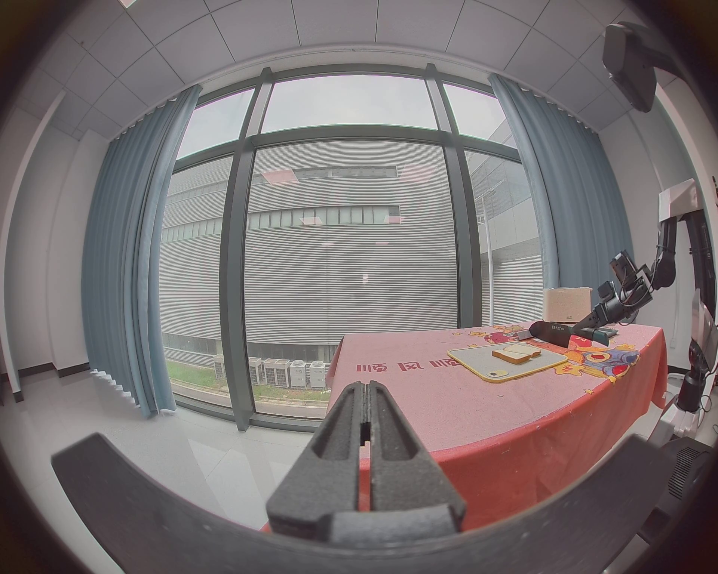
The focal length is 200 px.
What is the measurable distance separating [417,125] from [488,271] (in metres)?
1.188

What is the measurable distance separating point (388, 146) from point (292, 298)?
1.224m

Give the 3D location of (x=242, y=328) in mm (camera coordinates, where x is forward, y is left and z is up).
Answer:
(1132, 743, -277)

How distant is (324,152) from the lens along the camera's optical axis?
1.178 meters

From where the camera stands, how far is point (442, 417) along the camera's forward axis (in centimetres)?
21.7

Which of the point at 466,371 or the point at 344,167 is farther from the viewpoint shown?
the point at 344,167

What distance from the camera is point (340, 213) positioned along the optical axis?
117.9 centimetres

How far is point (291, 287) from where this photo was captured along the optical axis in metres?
1.179

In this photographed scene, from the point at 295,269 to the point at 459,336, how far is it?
96.6 cm

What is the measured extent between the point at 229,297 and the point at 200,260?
1.399 feet

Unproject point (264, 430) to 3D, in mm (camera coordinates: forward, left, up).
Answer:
(1023, 614, -947)

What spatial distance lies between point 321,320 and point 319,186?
863mm

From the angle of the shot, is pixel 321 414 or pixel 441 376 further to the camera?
pixel 321 414

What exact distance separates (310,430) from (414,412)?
118.6 cm

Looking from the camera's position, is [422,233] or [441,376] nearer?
[441,376]

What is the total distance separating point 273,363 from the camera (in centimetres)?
117.3

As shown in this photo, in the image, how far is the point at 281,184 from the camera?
118.0 cm

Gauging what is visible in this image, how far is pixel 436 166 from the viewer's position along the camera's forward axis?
1188 millimetres

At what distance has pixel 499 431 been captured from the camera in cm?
16.6

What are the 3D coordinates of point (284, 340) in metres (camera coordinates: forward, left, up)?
(1.176, 0.472, -0.348)

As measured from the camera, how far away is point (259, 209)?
1181 millimetres
